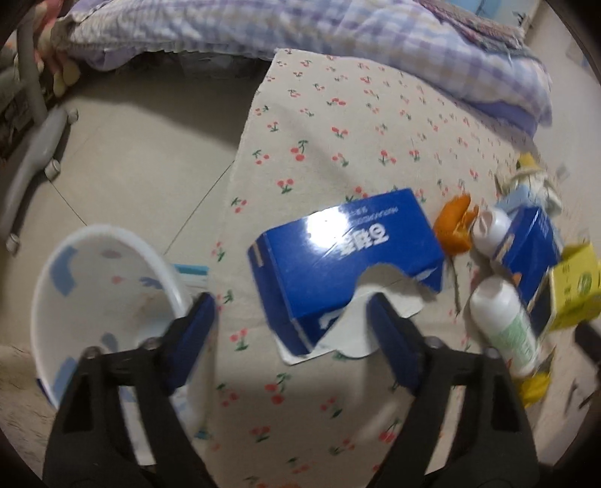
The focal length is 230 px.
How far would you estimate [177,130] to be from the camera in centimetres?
55.2

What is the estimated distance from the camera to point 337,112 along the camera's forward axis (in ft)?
0.59

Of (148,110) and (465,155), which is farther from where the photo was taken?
(148,110)

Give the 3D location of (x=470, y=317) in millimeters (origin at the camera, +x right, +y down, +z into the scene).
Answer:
(127, 58, 121)

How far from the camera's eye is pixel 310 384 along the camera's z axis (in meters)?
0.11

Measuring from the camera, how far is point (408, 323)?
0.08 meters

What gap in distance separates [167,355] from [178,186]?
506 mm

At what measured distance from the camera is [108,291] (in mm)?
197

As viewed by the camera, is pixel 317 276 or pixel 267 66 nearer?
pixel 317 276

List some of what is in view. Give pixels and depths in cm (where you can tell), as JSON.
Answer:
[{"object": "yellow box", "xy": [574, 285]}, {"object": "orange scrap", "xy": [455, 225], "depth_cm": 12.9}, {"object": "blue tissue box", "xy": [346, 270], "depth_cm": 10.7}, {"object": "white waste bin", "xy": [101, 300], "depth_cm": 18.8}, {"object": "white bottle", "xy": [506, 326]}, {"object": "tabletop", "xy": [338, 124], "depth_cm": 17.3}]

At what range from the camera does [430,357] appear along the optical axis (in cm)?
6.1

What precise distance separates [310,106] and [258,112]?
0.150ft

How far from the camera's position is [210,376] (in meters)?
0.11

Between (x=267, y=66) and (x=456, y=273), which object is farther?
(x=267, y=66)

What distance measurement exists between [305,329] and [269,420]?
61 millimetres

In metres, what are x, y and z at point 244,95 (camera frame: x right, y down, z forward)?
(-0.150, -0.449, 0.629)

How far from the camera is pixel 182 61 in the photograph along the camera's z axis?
572mm

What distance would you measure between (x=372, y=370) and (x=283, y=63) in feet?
1.00
